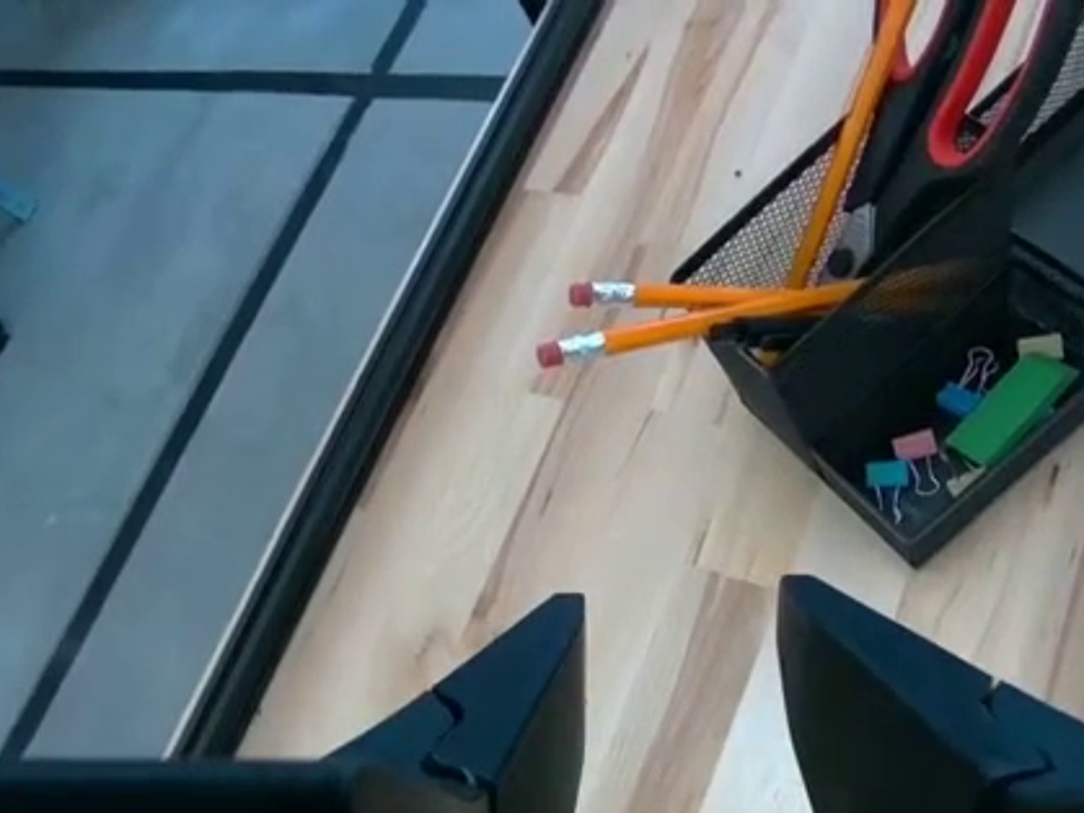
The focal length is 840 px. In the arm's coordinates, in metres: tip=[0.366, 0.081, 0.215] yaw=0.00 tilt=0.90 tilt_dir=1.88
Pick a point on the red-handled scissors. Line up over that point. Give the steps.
Red-handled scissors: at (919, 169)
Where the gripper would land: (873, 804)
Gap right in the image ≈ 0.052 m
Gap up in the image ≈ 0.172 m
Image right, in the arm's axes = (cos(yaw), sin(yaw)) = (cos(0.00), sin(0.00)) = (1.000, 0.000)
Image up, in the arm's axes = (-sin(yaw), cos(yaw)) = (0.000, 1.000)
Move = gap right × image right + gap up × image up = 0.052 × (1.000, 0.000) + 0.172 × (0.000, 1.000) = (0.052, 0.172) m
Goal = tip + move = (0.366, 0.081) + (0.052, 0.172) = (0.418, 0.253) m
Distance to move = √(0.052² + 0.172²) = 0.180 m
Lined up to begin with (within 0.02 m)? 0.180 ≥ 0.02, so no
